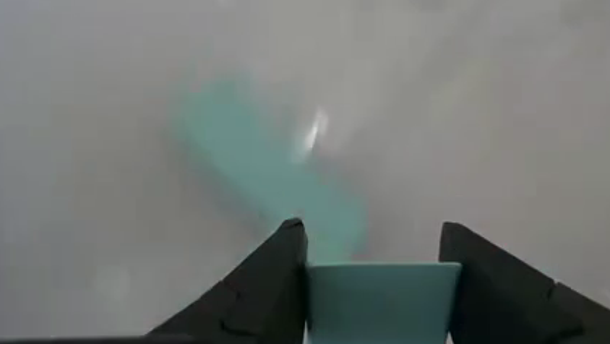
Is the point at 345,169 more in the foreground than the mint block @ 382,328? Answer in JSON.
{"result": false}

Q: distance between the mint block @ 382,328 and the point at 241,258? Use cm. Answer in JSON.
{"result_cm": 11.6}

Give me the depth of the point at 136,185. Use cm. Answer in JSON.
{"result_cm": 19.1}

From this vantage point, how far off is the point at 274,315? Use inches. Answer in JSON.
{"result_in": 2.7}

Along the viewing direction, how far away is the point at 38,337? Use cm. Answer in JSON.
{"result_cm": 19.5}

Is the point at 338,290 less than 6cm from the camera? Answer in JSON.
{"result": false}

